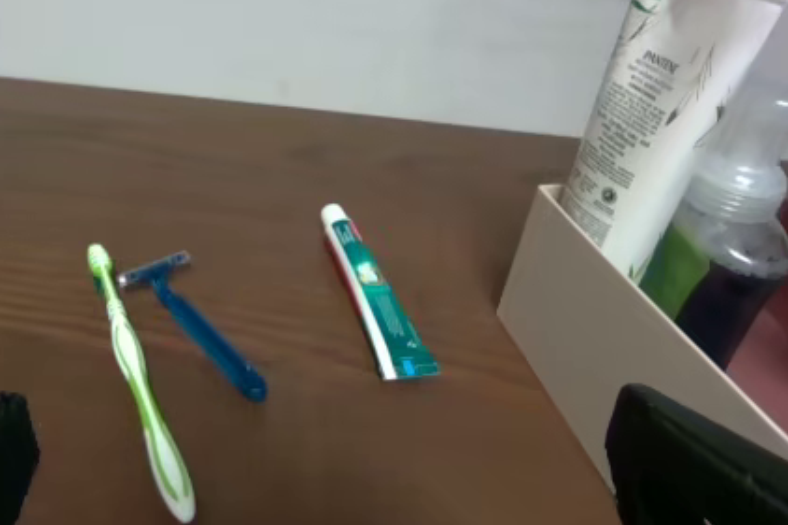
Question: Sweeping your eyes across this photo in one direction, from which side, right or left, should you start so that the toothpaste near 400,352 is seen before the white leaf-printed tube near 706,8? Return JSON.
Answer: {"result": "left"}

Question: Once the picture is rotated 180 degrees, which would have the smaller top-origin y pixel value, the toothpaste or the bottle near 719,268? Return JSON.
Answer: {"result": "the toothpaste"}

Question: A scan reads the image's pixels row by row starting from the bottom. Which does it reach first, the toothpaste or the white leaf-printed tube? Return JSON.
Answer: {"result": "the toothpaste"}

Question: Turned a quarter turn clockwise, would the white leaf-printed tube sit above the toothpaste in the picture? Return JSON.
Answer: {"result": "no"}

